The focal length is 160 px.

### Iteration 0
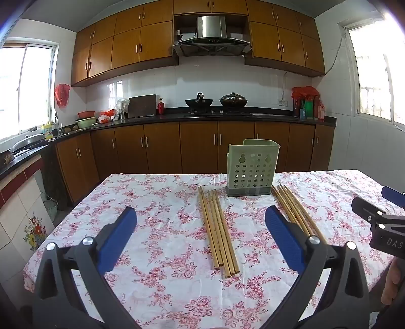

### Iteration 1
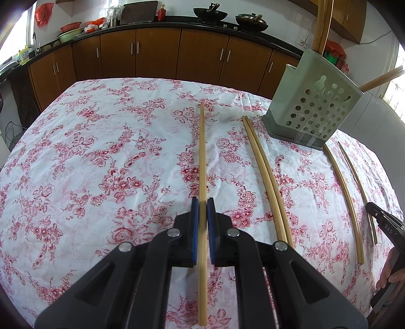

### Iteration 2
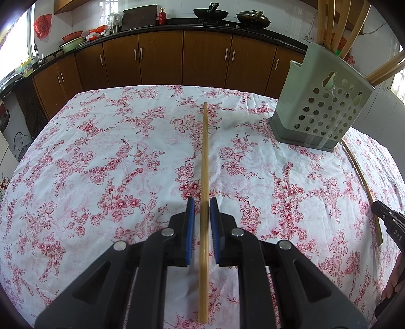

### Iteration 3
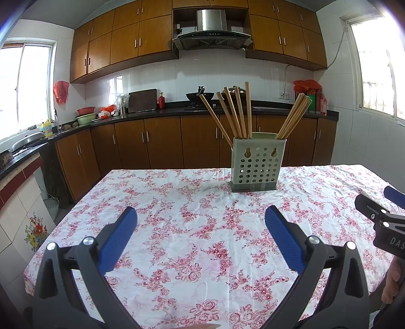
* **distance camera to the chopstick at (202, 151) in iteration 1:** 0.5 ft.
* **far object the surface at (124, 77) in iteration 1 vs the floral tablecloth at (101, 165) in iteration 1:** The surface at (124, 77) in iteration 1.
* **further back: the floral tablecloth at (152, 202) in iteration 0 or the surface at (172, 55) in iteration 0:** The surface at (172, 55) in iteration 0.
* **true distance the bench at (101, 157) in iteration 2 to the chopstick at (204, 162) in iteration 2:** 0.4 ft.
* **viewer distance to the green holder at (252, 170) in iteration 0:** 1.3 ft.
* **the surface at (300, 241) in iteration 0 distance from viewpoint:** 0.2 ft.
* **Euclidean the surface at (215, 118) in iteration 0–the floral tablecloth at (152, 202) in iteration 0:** 4.0 ft.
